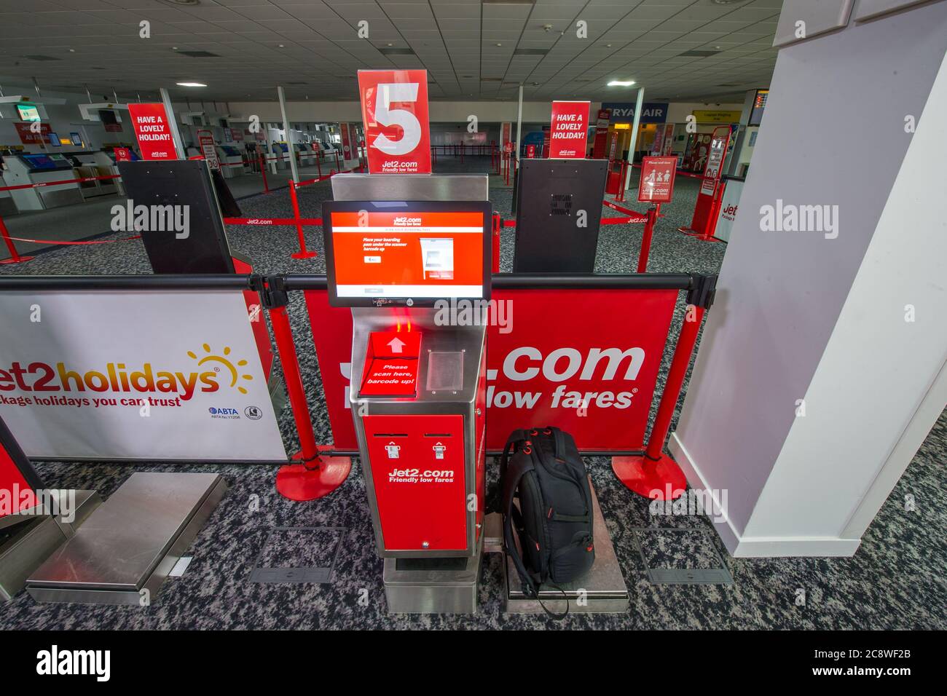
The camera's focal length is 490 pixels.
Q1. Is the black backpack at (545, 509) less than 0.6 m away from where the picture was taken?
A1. no

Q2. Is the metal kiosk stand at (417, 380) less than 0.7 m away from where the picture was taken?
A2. no

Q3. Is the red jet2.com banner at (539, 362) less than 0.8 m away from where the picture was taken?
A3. no

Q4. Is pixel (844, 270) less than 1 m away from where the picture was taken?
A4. no

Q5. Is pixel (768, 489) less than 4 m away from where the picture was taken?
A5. yes

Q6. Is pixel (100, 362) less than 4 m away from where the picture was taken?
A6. yes

